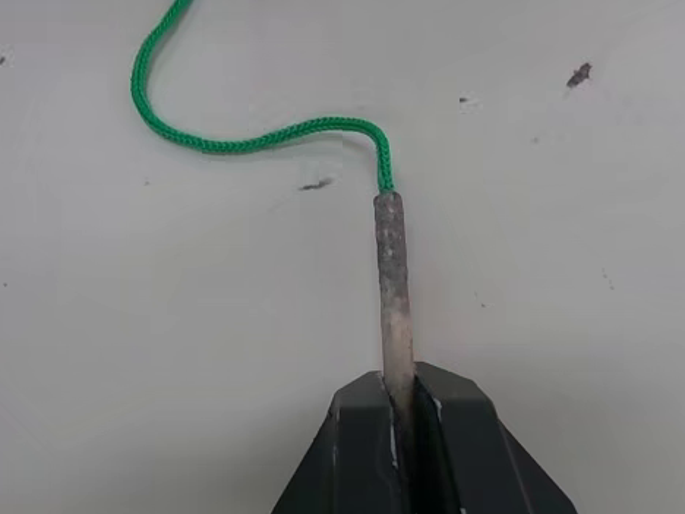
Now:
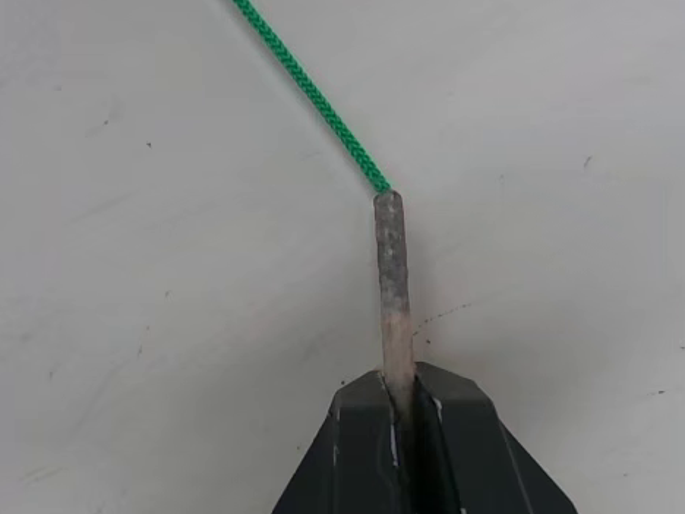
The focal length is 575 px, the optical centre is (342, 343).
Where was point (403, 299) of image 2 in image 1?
moved
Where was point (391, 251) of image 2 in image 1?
moved
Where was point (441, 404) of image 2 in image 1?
on the gripper
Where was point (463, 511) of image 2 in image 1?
on the gripper
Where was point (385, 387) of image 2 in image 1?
on the gripper
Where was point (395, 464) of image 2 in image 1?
on the gripper
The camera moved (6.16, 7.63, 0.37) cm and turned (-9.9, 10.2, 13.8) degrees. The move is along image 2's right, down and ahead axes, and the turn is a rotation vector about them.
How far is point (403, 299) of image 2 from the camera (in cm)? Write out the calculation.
Match in image 1: it moved, so can't triangulate
Estimated depth ≈ 9.7 cm
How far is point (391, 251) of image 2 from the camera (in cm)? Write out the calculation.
Match in image 1: it moved, so can't triangulate
Estimated depth ≈ 9.7 cm
